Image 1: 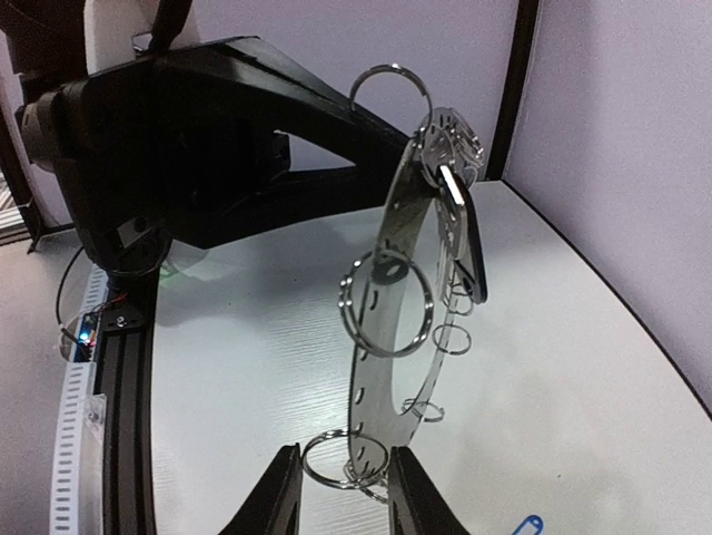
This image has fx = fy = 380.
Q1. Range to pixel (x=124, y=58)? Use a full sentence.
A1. Looking through the camera, pixel (x=124, y=58) is about 9.9 cm away.

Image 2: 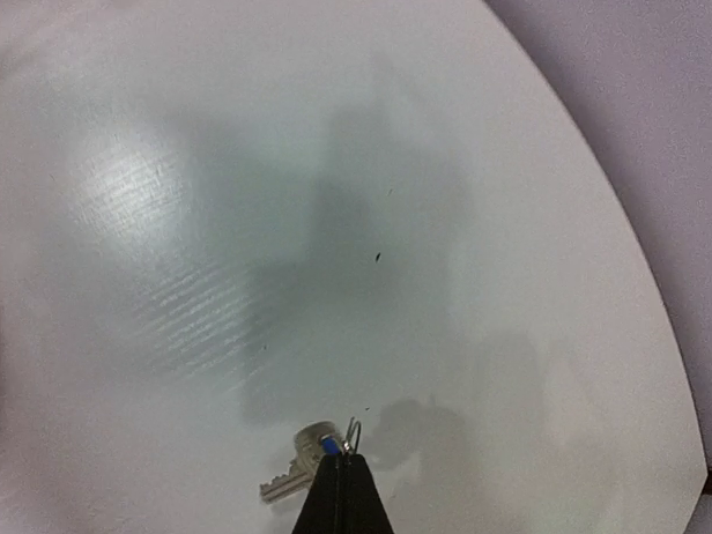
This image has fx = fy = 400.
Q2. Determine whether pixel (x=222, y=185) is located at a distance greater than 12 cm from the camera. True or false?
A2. true

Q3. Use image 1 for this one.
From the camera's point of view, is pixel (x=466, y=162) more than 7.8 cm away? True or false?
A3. true

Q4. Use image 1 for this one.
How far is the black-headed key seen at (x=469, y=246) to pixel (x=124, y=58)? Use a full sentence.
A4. The black-headed key seen at (x=469, y=246) and pixel (x=124, y=58) are 12.4 cm apart.

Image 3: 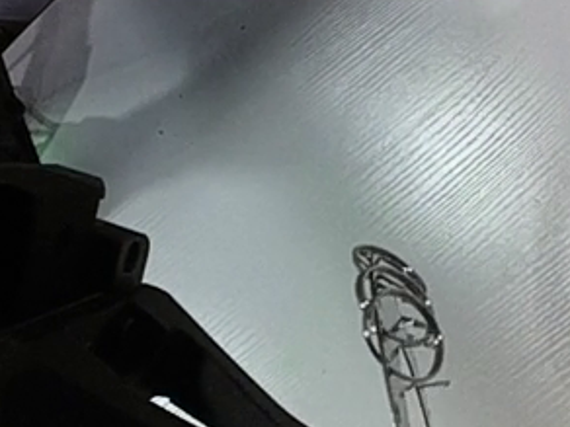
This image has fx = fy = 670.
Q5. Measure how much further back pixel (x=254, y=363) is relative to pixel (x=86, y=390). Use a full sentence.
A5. Pixel (x=254, y=363) is farther from the camera than pixel (x=86, y=390) by 30.5 cm.

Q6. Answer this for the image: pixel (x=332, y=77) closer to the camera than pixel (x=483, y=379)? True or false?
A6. false

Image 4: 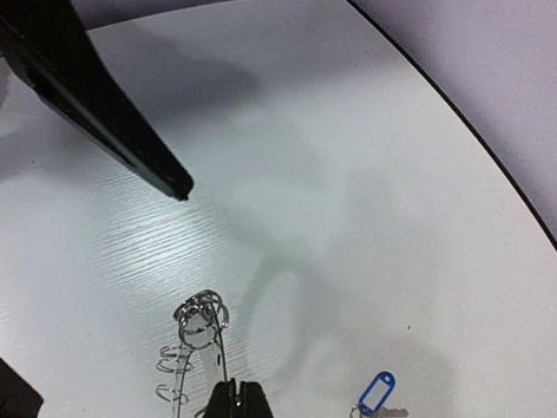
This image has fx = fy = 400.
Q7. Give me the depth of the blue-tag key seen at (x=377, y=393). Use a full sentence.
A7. The range from the camera to the blue-tag key seen at (x=377, y=393) is 36.0 cm.

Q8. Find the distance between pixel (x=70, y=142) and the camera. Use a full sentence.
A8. Along the camera's viewing axis, pixel (x=70, y=142) is 43.2 cm out.

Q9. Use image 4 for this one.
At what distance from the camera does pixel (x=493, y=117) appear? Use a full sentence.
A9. The depth of pixel (x=493, y=117) is 57.4 cm.

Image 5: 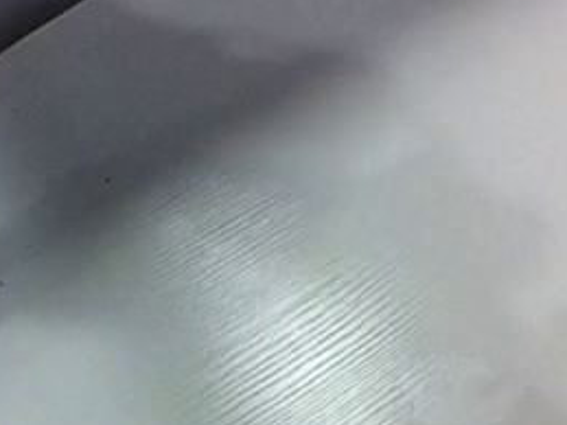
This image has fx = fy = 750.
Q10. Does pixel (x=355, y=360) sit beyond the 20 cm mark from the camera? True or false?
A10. true

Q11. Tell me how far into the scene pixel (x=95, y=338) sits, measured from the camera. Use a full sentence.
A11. Pixel (x=95, y=338) lies at roughly 42.6 cm from the camera.

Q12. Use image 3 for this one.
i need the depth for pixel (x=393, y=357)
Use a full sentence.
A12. Measured from the camera, pixel (x=393, y=357) is 36.7 cm away.

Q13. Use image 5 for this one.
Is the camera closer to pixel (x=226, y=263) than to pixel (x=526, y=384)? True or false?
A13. false

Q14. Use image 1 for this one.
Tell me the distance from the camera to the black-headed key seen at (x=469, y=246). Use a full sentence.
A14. Relative to the camera, the black-headed key seen at (x=469, y=246) sits at a depth of 9.5 cm.

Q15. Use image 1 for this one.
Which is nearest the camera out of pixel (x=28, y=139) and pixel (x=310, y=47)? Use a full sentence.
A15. Between pixel (x=310, y=47) and pixel (x=28, y=139), the nearer to the camera turns out to be pixel (x=28, y=139).

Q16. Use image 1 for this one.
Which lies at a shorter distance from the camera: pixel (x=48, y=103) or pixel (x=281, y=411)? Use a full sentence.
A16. Of pixel (x=48, y=103) and pixel (x=281, y=411), the lower depth value goes to pixel (x=48, y=103).

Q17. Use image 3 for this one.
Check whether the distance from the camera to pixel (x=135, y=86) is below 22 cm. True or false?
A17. false

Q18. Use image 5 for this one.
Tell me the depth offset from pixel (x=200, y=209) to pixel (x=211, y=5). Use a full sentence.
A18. Pixel (x=211, y=5) is farther from the camera than pixel (x=200, y=209) by 11.2 cm.

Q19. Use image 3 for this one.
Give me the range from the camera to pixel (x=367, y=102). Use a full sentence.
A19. The distance from the camera to pixel (x=367, y=102) is 42.0 cm.

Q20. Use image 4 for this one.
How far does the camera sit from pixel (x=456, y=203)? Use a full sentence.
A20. The distance between the camera and pixel (x=456, y=203) comes out to 50.1 cm.

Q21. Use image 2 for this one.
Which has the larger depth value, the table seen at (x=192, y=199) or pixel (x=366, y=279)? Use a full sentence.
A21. Checking the table seen at (x=192, y=199) against pixel (x=366, y=279), the farther from the camera turns out to be pixel (x=366, y=279).

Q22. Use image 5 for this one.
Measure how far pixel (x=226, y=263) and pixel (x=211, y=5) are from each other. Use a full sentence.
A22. The segment joining pixel (x=226, y=263) and pixel (x=211, y=5) has a length of 24.0 cm.

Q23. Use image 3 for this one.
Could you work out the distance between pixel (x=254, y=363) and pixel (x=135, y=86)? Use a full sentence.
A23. The distance from pixel (x=254, y=363) to pixel (x=135, y=86) is 24.5 cm.

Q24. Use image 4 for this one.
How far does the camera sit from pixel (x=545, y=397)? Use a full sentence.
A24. The estimated depth of pixel (x=545, y=397) from the camera is 38.6 cm.

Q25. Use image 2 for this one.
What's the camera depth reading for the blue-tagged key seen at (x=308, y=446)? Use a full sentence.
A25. The blue-tagged key seen at (x=308, y=446) appears at a camera distance of 18.3 cm.

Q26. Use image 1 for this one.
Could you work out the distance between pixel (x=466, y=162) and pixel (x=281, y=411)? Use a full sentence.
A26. Pixel (x=281, y=411) lies at a distance from pixel (x=466, y=162) of about 34.6 cm.

